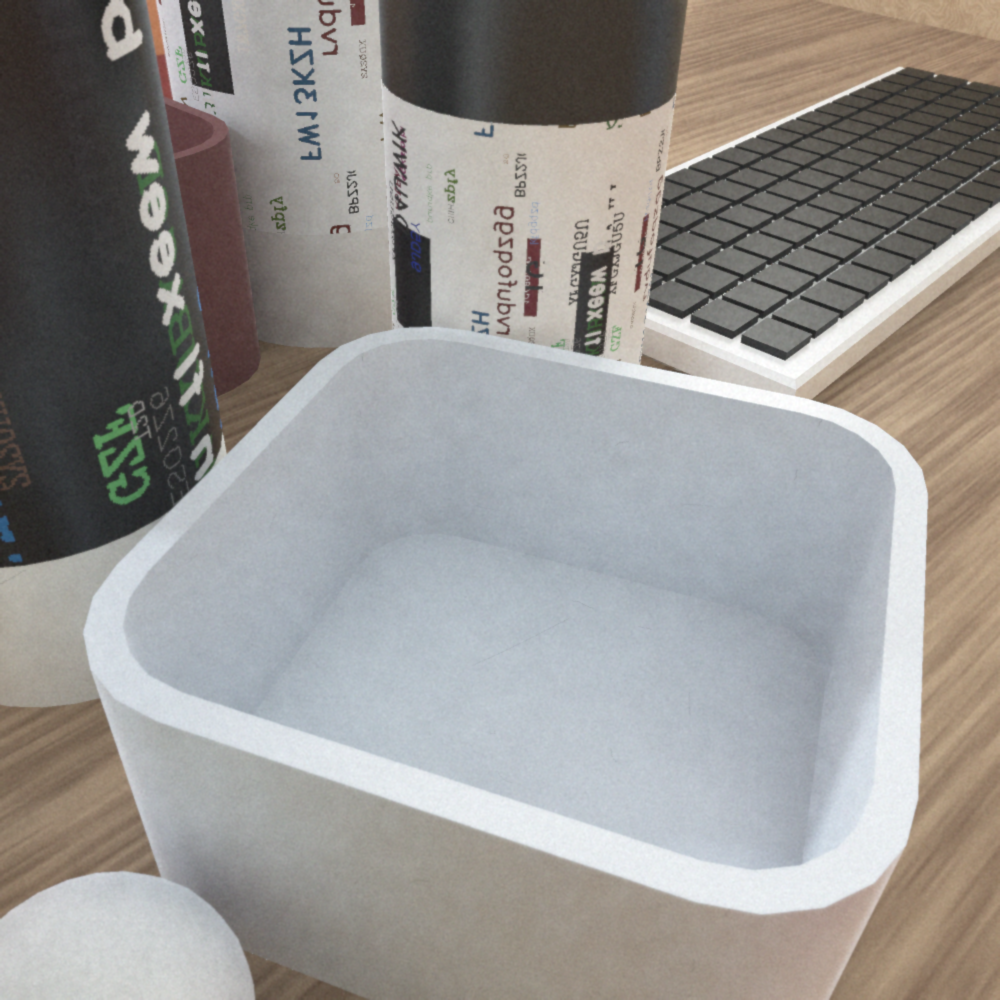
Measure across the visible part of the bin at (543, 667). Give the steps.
Real size: about 12.2 cm
Opposite edges: (87, 653), (921, 680)
Size in the image = sqrt((921 - 87)^2 + (680 - 653)^2) = 834 px
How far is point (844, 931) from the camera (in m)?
0.126
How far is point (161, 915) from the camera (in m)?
0.136
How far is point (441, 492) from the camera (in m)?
0.247
